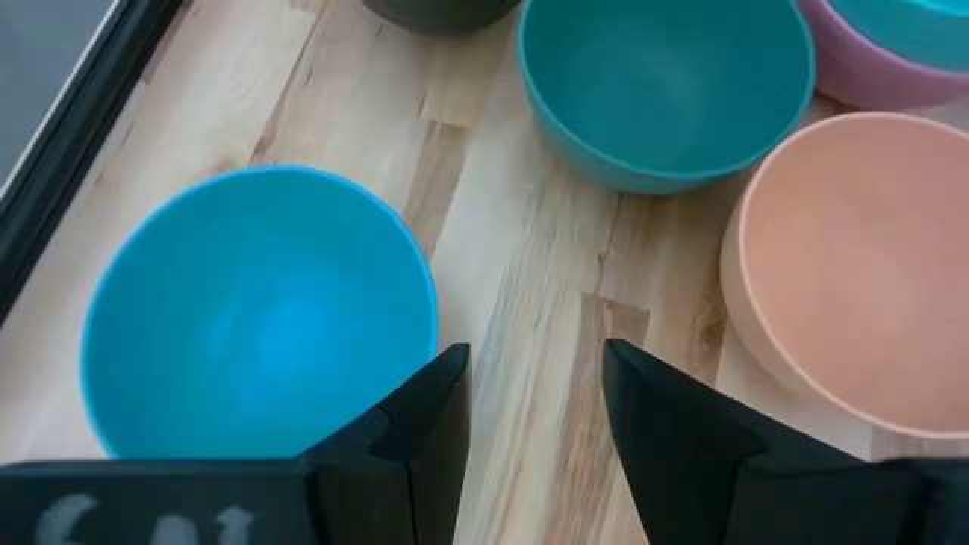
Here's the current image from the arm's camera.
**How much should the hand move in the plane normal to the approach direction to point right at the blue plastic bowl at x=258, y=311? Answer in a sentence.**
The sideways and vertical offset from the gripper's axis to the blue plastic bowl at x=258, y=311 is 13.8 cm to the left and 5.4 cm down.

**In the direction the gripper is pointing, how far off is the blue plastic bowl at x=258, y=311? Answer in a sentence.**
The axial distance from the jaws to the blue plastic bowl at x=258, y=311 is 14.9 cm.

